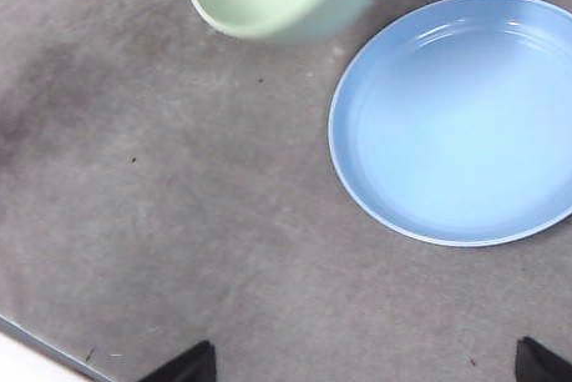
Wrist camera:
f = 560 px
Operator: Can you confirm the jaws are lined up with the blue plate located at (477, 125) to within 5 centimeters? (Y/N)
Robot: N
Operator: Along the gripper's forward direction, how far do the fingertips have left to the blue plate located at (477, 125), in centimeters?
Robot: about 29.4 centimeters
